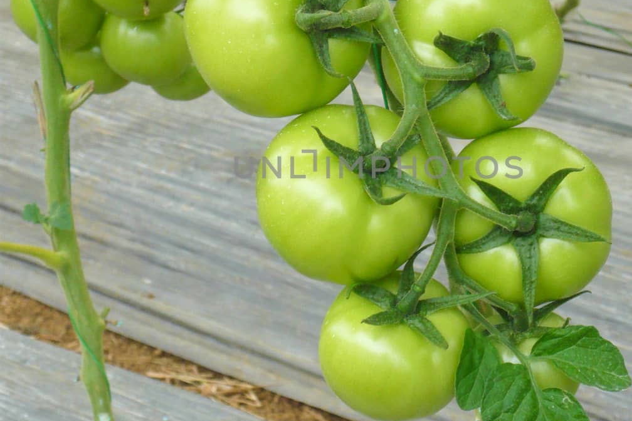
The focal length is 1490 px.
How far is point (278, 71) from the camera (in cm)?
60.4
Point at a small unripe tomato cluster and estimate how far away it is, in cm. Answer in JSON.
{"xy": [123, 7], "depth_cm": 84.7}
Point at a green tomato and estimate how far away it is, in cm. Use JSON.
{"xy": [266, 27], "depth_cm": 60.0}
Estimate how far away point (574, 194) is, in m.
0.622
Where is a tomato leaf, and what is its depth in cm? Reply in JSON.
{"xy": [585, 357], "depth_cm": 60.6}
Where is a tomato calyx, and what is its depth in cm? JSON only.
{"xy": [528, 227], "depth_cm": 60.4}
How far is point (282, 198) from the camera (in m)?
0.625
